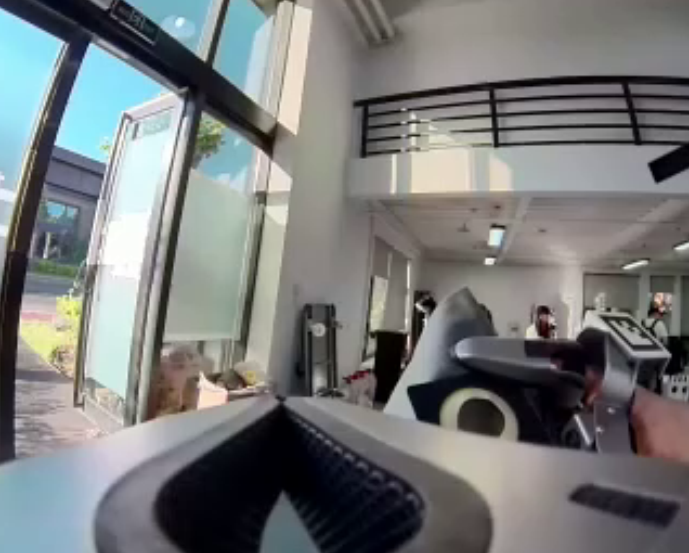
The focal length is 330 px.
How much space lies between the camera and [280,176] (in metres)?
2.766

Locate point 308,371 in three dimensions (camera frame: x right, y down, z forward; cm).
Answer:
(-31.9, 90.2, 302.9)

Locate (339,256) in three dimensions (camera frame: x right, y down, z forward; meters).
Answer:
(-0.058, -0.223, 3.772)

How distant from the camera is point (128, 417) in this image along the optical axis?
5.620 feet

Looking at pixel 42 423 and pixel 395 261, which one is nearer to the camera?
pixel 42 423

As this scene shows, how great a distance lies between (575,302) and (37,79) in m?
9.647

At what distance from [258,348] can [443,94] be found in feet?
11.577

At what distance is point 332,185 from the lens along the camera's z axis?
3482mm

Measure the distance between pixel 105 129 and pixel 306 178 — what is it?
1793mm

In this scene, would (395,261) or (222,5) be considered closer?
(222,5)

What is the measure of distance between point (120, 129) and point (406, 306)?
279.12 inches

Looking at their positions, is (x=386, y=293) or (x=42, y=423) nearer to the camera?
(x=42, y=423)

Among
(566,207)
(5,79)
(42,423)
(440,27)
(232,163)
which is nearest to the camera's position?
(5,79)

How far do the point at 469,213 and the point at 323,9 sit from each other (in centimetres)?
345.4

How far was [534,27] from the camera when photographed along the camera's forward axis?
320.9 centimetres

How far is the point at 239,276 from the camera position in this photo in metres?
2.696

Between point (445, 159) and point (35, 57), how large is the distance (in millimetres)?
3659

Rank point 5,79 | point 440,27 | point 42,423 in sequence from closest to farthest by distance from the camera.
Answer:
point 5,79, point 42,423, point 440,27

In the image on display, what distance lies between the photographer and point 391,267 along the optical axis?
270.15 inches

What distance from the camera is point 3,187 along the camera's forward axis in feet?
3.121

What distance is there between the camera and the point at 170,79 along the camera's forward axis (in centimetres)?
172.0

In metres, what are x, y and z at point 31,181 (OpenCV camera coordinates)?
(-1.440, -0.428, 1.052)

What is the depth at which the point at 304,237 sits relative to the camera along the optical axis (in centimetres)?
300.2
